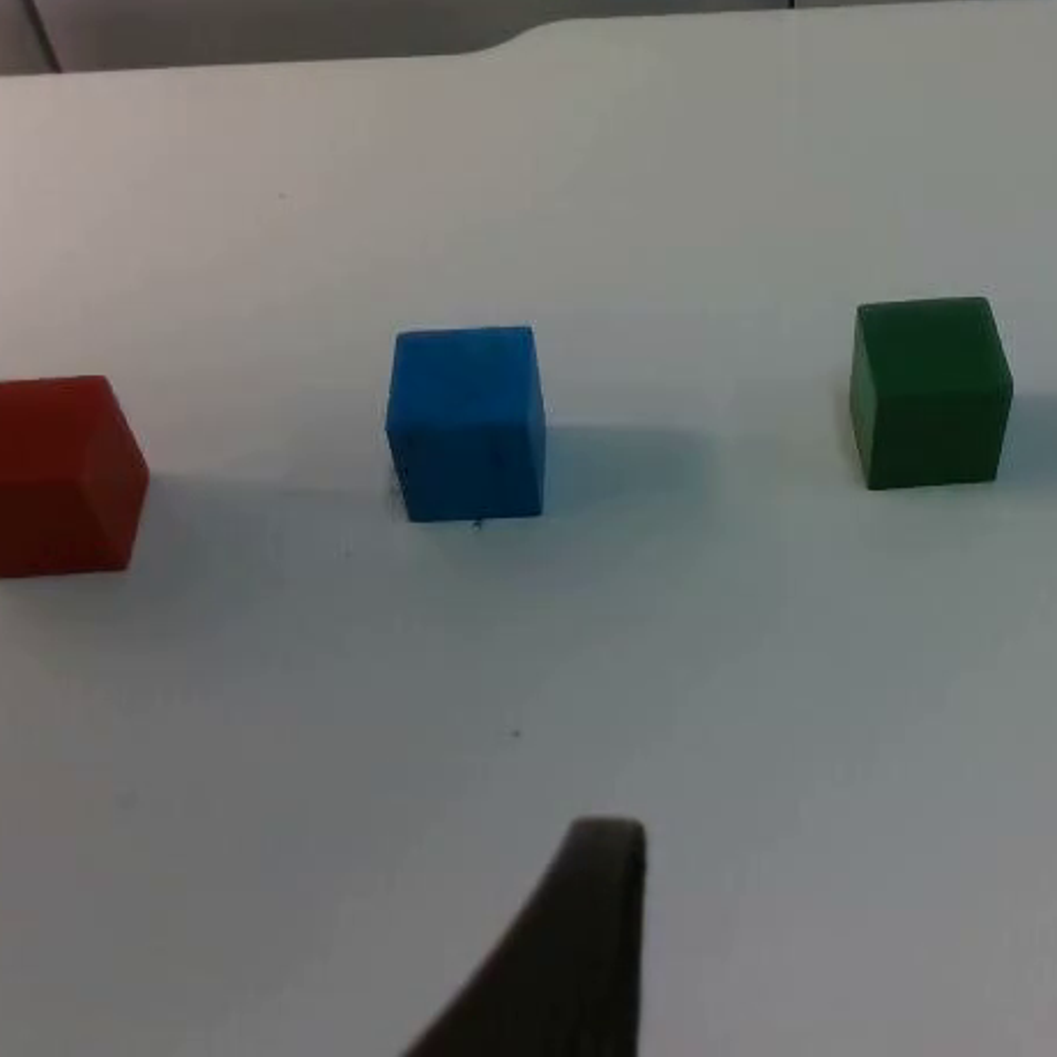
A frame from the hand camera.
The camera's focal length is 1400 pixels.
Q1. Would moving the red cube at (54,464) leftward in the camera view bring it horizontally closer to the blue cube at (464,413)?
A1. no

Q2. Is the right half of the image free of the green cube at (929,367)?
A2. no

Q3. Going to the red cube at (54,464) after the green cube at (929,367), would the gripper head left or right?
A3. left

